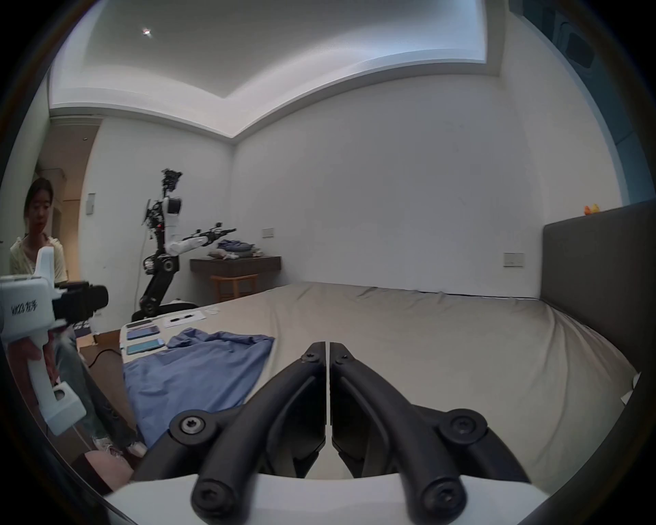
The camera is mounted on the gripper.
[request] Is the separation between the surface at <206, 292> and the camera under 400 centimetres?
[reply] yep
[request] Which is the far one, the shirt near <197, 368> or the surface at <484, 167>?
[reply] My answer is the surface at <484, 167>.
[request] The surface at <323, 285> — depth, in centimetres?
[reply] Somewhere near 157.2 centimetres.
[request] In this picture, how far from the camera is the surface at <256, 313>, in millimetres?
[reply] Close to 917 millimetres.
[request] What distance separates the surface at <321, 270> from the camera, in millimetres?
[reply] About 1705 millimetres.
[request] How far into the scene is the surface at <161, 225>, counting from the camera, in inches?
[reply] Maybe 44.6 inches.
